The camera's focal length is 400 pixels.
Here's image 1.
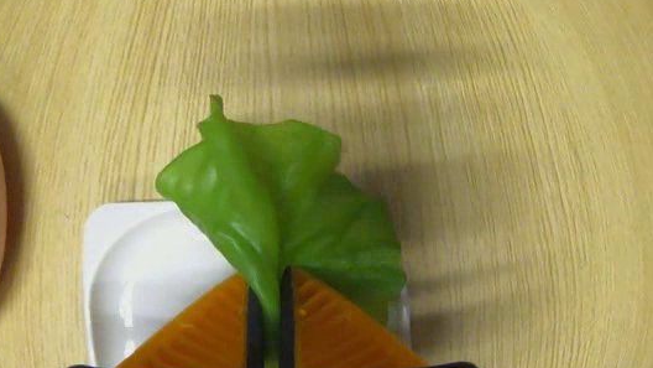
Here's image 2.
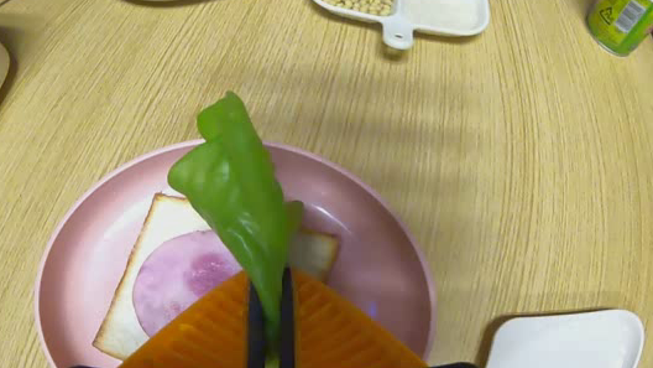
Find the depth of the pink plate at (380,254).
The pink plate at (380,254) sits 0.216 m from the camera.
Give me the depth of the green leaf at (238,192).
The green leaf at (238,192) has a depth from the camera of 0.141 m.
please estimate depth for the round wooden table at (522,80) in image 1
The depth of the round wooden table at (522,80) in image 1 is 0.206 m.
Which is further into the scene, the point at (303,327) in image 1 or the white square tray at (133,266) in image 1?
As for the point at (303,327) in image 1 and the white square tray at (133,266) in image 1, the farther away is the white square tray at (133,266) in image 1.
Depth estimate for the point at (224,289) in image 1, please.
Along the camera's viewing axis, the point at (224,289) in image 1 is 0.134 m out.
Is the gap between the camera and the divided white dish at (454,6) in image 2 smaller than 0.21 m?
no
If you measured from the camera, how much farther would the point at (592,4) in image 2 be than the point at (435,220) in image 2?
Along the depth axis, the point at (592,4) in image 2 lies beyond the point at (435,220) in image 2 by 0.094 m.
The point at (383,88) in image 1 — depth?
Seen from the camera, the point at (383,88) in image 1 lies at a depth of 0.203 m.
